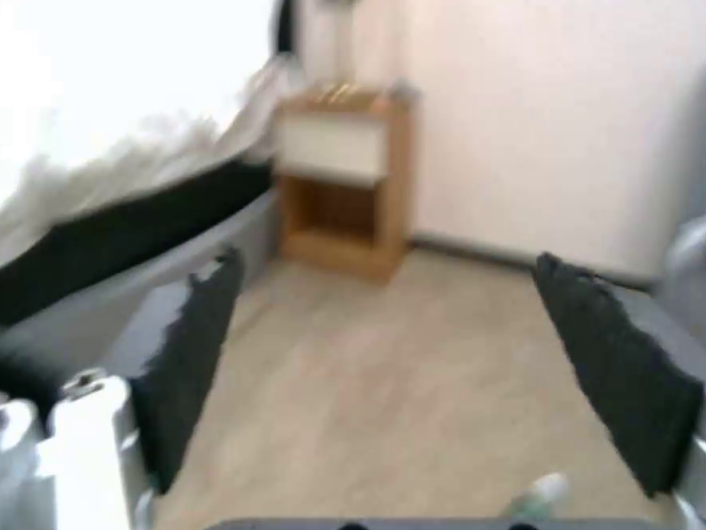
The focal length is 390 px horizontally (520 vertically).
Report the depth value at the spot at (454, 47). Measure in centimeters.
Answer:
It's roughly 132.9 centimeters from the lens.
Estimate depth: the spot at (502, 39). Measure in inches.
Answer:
Maybe 49.6 inches.
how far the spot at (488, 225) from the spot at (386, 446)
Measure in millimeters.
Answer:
852 millimeters
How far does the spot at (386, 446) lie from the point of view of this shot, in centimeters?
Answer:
Looks like 79.6 centimeters.
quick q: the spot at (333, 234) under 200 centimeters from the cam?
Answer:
yep
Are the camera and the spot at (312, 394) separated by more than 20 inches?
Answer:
yep
